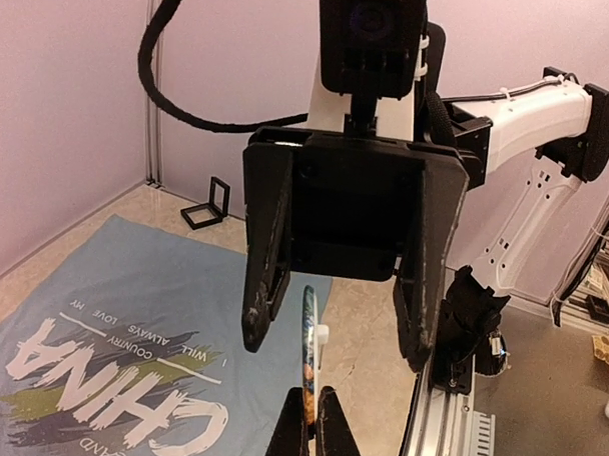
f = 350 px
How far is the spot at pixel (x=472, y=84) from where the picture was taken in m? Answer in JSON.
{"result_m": 0.530}
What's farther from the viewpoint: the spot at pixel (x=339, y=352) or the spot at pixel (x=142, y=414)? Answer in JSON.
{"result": "spot at pixel (x=339, y=352)"}
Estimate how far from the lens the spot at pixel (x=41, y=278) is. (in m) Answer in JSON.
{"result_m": 0.505}
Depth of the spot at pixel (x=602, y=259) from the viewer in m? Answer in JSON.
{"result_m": 0.866}
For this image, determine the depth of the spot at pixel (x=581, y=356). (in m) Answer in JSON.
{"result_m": 0.531}
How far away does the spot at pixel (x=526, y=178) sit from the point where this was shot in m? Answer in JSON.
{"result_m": 0.574}
